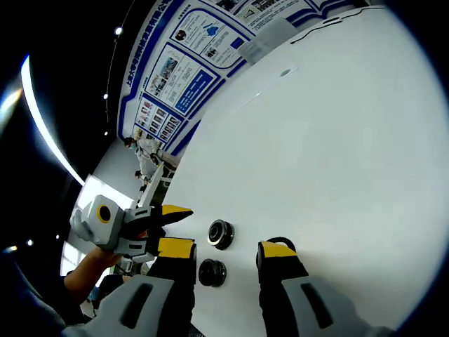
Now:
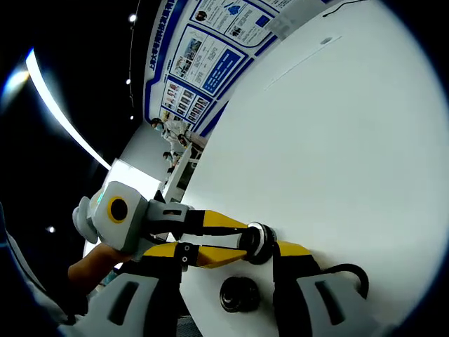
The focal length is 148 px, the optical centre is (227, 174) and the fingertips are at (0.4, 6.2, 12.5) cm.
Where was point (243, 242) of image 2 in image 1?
[211, 234]
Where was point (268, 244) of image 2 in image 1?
[227, 234]
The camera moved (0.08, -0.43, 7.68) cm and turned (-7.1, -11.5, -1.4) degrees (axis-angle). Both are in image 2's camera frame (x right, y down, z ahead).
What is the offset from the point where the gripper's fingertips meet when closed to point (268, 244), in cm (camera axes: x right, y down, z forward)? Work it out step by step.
Match in image 1: (227, 234)
Lens distortion: noticeable, but triangulation still works here
With the camera's turn undone = (227, 234) rotated by (7.1, 11.5, 1.4) degrees = (255, 215)
Shift in y = 215 − 244 = -29 px
Pixels from centre = 215 − 174 = 41 px
Depth = (focal length × move down − pixels from centre × move ahead) / shift = (148 × (-0.43) − 41 × 7.68) / (-29) = (-63.64 − 314.88) / (-29) = -378.52 / (-29) = 13.1 cm
Right of the camera ≈ 4.0 cm
Down from the camera ≈ 6.9 cm
Offset = (right, down, depth) − fingertips = (4.0, 6.9, 13.1) − (0.4, 6.2, 12.5) = (3.6, 0.7, 0.6) cm
Between the fingers? maybe
